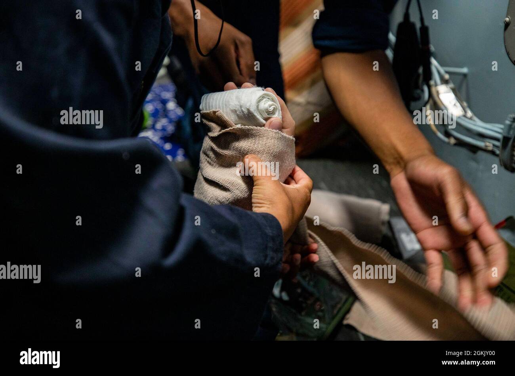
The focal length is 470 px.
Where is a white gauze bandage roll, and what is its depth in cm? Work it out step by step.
Position in the image: (243, 105)
Edges: (200, 102), (279, 109)
Apparent size = √((279 - 200)² + (109 - 102)²) = 79 px
Actual size ≈ 9.3 cm
Depth = focal length · actual size / apparent size = 470 · 9.3 / 79 = 55.3 cm
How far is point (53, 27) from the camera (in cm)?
42.1
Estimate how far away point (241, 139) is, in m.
0.552
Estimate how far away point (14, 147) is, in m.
0.420
